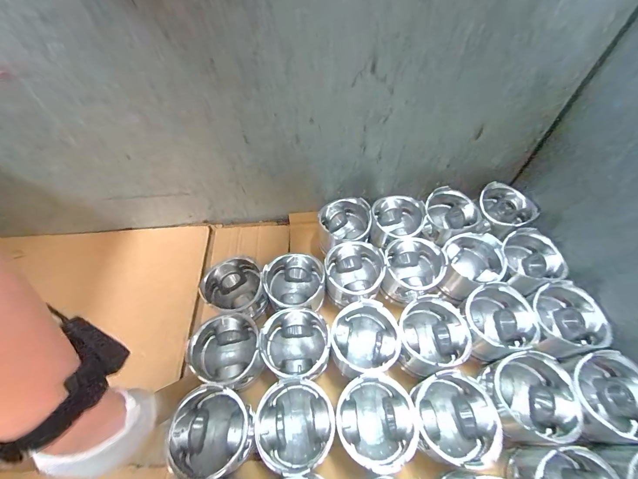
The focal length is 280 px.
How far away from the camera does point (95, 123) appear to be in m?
0.389

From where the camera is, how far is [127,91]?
0.354 metres

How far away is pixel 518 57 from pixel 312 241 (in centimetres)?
40.2

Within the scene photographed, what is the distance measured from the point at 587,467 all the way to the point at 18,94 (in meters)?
0.783

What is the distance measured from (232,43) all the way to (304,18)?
8.6cm

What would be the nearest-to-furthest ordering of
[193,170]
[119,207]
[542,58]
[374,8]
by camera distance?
1. [374,8]
2. [542,58]
3. [193,170]
4. [119,207]

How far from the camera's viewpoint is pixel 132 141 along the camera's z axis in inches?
16.32

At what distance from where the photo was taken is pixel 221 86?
355 mm

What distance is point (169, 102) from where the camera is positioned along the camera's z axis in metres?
0.368

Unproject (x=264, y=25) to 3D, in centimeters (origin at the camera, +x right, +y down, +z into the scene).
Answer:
(-6.0, -23.5, 30.9)

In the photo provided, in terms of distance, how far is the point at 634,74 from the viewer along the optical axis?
0.341 metres

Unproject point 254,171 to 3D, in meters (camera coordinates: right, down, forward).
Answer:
(-0.107, -0.113, 0.467)

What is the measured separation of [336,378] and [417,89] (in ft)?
1.401

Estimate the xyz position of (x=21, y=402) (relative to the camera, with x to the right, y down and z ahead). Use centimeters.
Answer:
(-22.0, 12.0, 20.7)

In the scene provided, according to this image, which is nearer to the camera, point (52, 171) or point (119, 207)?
point (52, 171)

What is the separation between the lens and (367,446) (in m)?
0.344

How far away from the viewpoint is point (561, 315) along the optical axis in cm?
40.6

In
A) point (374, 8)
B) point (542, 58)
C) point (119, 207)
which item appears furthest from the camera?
point (119, 207)

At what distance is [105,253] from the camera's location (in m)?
0.542

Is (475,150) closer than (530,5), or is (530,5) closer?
(530,5)

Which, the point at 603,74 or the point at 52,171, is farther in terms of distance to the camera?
the point at 52,171

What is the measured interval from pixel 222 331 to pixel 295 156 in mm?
283

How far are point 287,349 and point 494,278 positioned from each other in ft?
1.074
